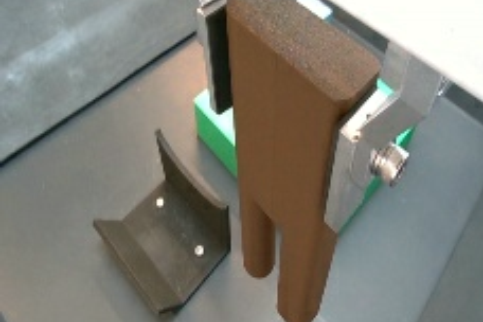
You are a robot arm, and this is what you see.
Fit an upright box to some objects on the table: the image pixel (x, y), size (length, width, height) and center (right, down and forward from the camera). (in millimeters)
1. black curved bracket: [179, 234], [120, 106, 57], [-91, 76, 387] mm

